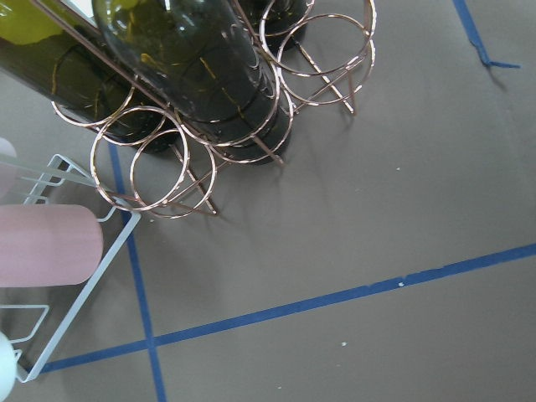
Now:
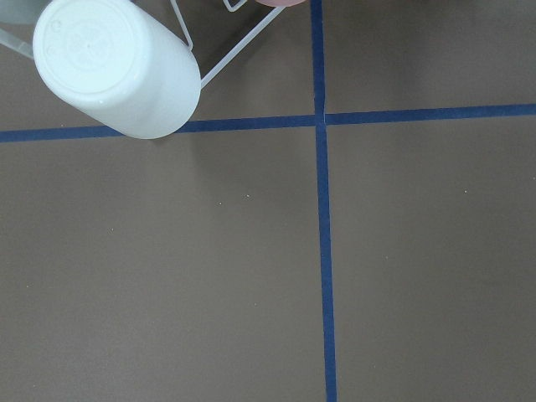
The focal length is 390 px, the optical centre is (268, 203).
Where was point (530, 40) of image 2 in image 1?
[301, 243]
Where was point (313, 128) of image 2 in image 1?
[146, 350]
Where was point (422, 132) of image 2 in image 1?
[231, 339]
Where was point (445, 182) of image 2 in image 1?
[259, 382]
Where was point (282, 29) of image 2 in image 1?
[113, 276]
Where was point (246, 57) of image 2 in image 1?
[91, 302]
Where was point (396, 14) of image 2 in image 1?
[192, 247]
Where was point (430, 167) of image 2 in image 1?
[244, 369]
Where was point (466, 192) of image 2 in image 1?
[279, 388]
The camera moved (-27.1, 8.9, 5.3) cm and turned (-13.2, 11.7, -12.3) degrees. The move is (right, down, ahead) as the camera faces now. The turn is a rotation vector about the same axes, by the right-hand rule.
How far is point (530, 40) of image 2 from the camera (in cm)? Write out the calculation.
In image 1: (301, 243)
Lens distortion: small
Without the rotation = (301, 243) rotated by (13.2, -11.7, 12.3) degrees = (222, 151)
Shift in x = 222 - 530 = -308 px
Pixels from centre = 222 - 268 = -46 px
Depth = (focal length · move right - pixels from centre · move ahead) / shift = (390 · (-27.1) - (-46) · 5.3) / (-308) = (-10569 - (-243.8)) / (-308) = -10325.2 / (-308) = 33.5 cm
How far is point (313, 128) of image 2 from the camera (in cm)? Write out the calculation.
In image 1: (146, 350)
Lens distortion: small
Without the rotation = (146, 350) rotated by (13.2, -11.7, 12.3) degrees = (40, 225)
Shift in x = 40 - 313 = -273 px
Pixels from centre = 40 - 268 = -228 px
Depth = (focal length · move right - pixels from centre · move ahead) / shift = (390 · (-27.1) - (-228) · 5.3) / (-273) = (-10569 - (-1208.4)) / (-273) = -9360.6 / (-273) = 34.3 cm
